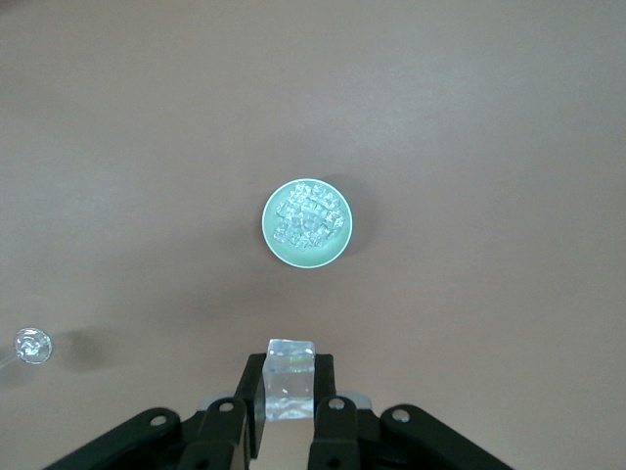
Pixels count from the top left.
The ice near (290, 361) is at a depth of 14.7 cm.
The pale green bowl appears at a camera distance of 59.8 cm.
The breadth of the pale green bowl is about 13.7 cm.
